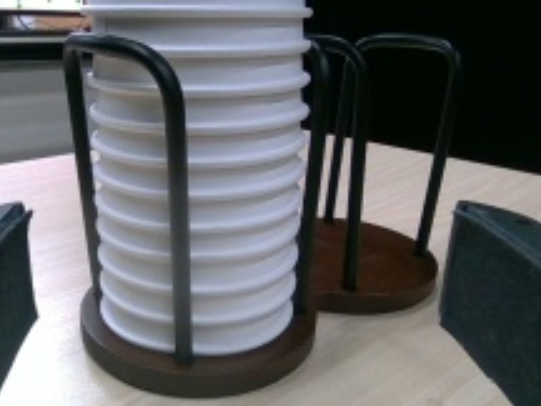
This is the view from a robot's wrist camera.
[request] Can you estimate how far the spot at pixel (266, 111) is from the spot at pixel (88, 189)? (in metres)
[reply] About 0.086m
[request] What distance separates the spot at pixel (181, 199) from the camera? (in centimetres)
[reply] About 18.1cm
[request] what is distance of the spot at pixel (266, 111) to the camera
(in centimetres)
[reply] About 19.1cm
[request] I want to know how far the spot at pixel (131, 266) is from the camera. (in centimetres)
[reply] About 20.8cm
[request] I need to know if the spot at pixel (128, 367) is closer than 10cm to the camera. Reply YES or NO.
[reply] NO
